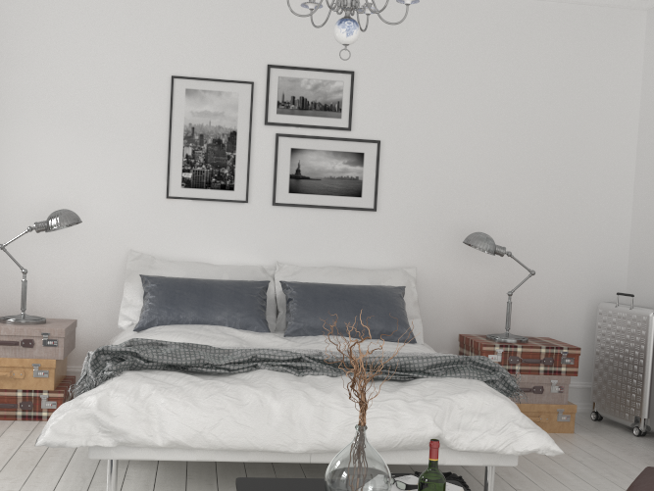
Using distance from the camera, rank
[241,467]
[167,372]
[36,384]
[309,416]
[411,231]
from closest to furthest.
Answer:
[309,416] < [167,372] < [241,467] < [36,384] < [411,231]

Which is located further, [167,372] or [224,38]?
[224,38]

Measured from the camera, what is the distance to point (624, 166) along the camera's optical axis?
6286mm

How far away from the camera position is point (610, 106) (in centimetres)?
626

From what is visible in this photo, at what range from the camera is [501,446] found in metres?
3.67

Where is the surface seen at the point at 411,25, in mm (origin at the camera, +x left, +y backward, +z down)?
(-577, -6035, -1502)

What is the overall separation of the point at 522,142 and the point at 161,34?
2.58m

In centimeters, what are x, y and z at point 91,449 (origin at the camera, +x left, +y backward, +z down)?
(97, -355, 84)

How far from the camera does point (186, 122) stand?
5818mm

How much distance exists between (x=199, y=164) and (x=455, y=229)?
183 cm

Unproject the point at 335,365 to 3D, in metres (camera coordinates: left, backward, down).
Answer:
(-0.04, -4.16, 0.58)

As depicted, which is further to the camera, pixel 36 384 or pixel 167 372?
pixel 36 384

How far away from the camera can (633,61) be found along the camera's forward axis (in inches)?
247

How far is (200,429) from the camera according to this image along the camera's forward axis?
353 centimetres

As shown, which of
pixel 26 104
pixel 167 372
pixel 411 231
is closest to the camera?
pixel 167 372

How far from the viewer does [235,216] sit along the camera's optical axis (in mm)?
5886

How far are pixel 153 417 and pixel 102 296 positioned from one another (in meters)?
2.37

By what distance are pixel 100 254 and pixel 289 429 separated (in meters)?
2.64

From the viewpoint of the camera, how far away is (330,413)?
3.67 m

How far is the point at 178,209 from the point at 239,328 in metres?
1.07

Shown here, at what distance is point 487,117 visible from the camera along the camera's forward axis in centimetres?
613

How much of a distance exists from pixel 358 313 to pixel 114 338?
1578 mm

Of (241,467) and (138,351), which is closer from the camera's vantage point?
(138,351)
